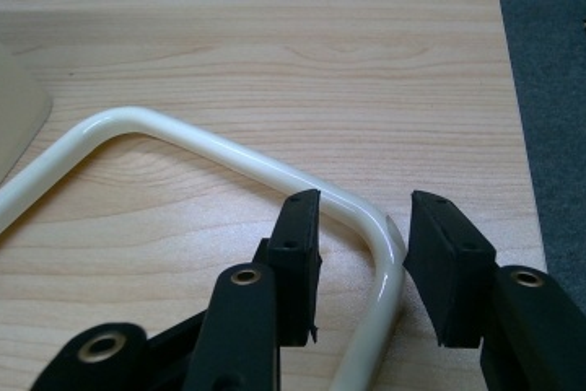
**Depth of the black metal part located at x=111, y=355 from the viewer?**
6.3 centimetres.

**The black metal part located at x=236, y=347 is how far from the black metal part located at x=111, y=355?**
2.3 centimetres.

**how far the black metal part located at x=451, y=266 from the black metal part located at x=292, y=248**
3.9 centimetres.

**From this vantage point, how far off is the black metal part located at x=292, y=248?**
8.5 centimetres.

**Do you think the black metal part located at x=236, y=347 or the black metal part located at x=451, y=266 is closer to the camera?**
The black metal part located at x=236, y=347.

